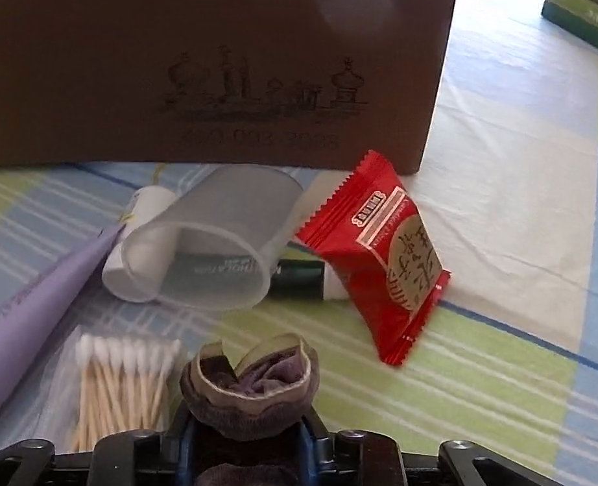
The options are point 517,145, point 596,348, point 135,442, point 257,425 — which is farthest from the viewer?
point 517,145

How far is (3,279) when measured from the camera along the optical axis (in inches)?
8.04

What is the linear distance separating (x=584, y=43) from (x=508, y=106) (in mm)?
199

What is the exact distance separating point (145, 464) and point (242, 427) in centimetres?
2.7

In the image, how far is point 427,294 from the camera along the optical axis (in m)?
0.185

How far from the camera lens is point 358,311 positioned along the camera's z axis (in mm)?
198

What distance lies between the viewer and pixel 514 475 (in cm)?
7.7

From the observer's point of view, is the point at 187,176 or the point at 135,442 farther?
the point at 187,176

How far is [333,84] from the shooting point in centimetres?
20.8

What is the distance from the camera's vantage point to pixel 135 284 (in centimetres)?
17.1

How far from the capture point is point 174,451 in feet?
0.300

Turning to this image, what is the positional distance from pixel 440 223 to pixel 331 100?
0.077 m

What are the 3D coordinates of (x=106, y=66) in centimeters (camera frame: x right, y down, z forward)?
(-8.7, -8.4, 20.3)

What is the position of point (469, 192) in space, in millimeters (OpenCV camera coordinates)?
(89, -28, 243)

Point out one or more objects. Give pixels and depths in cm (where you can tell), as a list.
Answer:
- clear plastic cup (208, 244)
- purple tube (20, 316): 16.0 cm
- red snack packet (384, 251): 16.5 cm
- bunched dark sock (248, 400): 10.4 cm
- dark green pen (300, 274): 19.6 cm
- small white bottle (143, 218)

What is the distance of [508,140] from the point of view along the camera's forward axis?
27.4 cm

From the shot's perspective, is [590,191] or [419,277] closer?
[419,277]

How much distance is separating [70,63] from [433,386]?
0.699 ft
